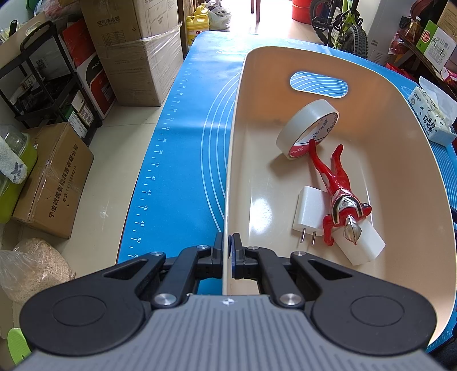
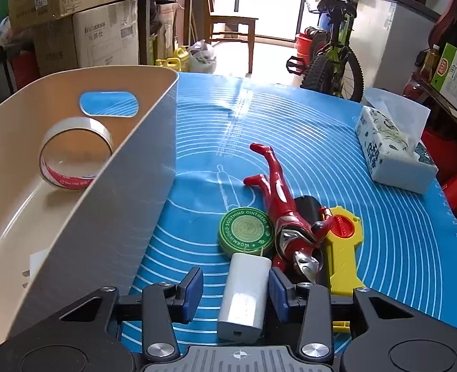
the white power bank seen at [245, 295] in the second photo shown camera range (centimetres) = 15
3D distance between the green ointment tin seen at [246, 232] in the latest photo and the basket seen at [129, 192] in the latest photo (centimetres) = 10
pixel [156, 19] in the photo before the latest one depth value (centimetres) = 61
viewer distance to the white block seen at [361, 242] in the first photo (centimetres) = 18
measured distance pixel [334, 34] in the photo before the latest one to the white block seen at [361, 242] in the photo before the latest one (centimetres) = 100
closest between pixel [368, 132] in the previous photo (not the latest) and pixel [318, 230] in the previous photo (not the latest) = pixel [318, 230] in the previous photo (not the latest)
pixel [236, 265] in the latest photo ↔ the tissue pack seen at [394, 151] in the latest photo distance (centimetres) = 24
